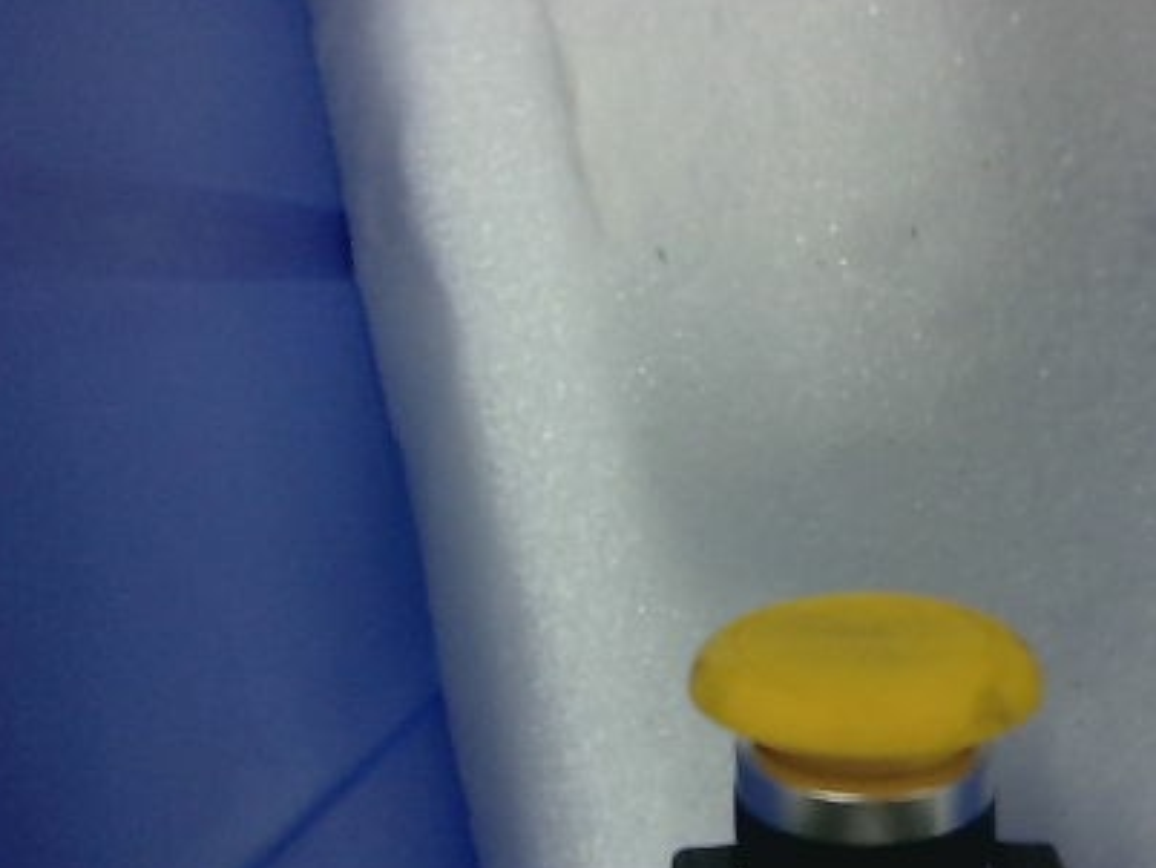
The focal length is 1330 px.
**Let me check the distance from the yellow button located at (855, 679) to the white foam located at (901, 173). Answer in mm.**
approx. 94 millimetres

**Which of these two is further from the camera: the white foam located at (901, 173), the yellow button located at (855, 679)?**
the white foam

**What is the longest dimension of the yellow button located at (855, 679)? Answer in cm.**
approx. 3.8 centimetres

